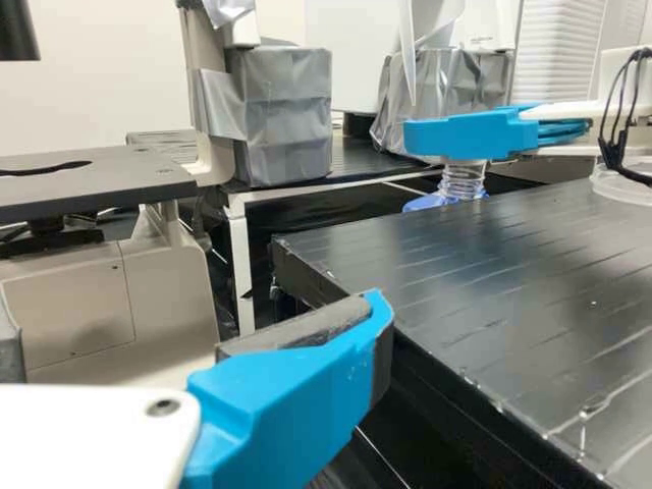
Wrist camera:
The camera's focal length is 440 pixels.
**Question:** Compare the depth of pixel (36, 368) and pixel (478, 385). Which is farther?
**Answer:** Pixel (36, 368).

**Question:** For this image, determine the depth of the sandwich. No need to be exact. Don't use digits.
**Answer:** Not visible.

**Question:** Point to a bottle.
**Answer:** (464, 182)

